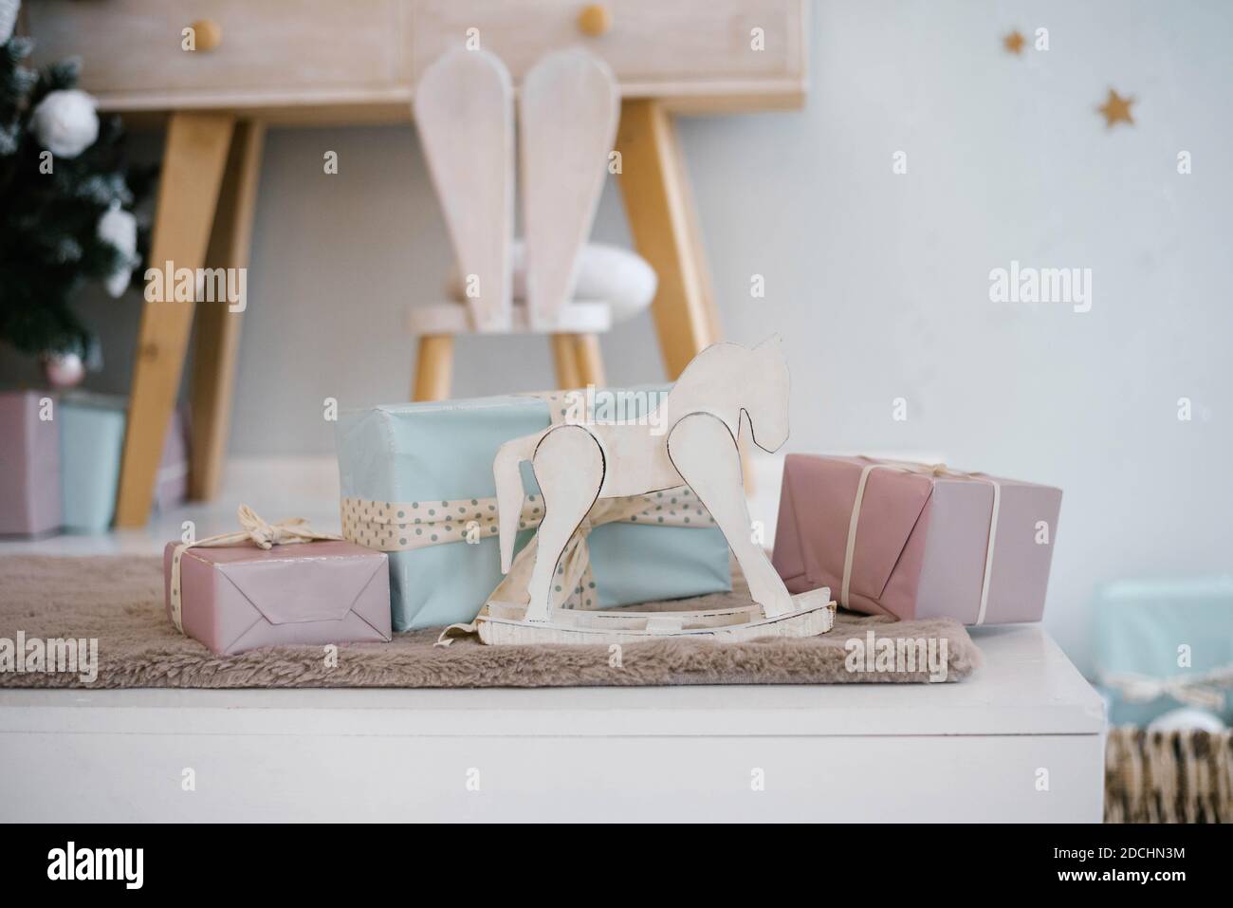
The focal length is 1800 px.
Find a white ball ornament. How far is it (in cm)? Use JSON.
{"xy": [122, 241], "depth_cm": 215.0}
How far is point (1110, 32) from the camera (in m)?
2.417
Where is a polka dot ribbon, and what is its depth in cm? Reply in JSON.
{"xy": [484, 523], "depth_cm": 142.2}
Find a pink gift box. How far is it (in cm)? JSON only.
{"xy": [916, 538], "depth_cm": 140.2}
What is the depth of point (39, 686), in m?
1.330
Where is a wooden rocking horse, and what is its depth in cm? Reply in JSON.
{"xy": [642, 472], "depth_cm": 134.1}
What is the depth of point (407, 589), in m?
1.400
